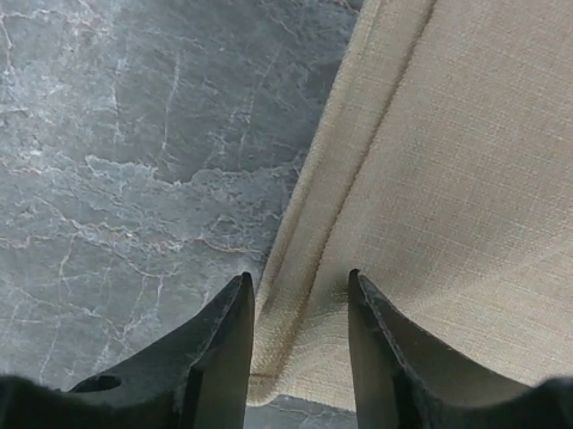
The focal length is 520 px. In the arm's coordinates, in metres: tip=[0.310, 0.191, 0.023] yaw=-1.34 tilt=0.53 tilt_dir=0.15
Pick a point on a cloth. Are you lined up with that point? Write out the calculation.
Cloth: pixel (556, 181)
Going straight down, the gripper lands at: (298, 265)
Error right in the picture ≈ 0.076 m
Error up in the picture ≈ 0.028 m
Picture right, in the arm's axes = (cos(yaw), sin(yaw)) = (cos(-1.34), sin(-1.34)) = (0.229, -0.973)
Picture up, in the arm's axes = (-sin(yaw), cos(yaw)) = (0.973, 0.229)
Move = error right · picture right + error up · picture up = 0.076 · (0.229, -0.973) + 0.028 · (0.973, 0.229) = (0.045, -0.068) m
Target = tip + move = (0.310, 0.191) + (0.045, -0.068) = (0.355, 0.123) m
Distance to move = √(0.045² + (-0.068)²) = 0.082 m
Lined up (within 0.02 m)? 0.082 ≥ 0.02, so no
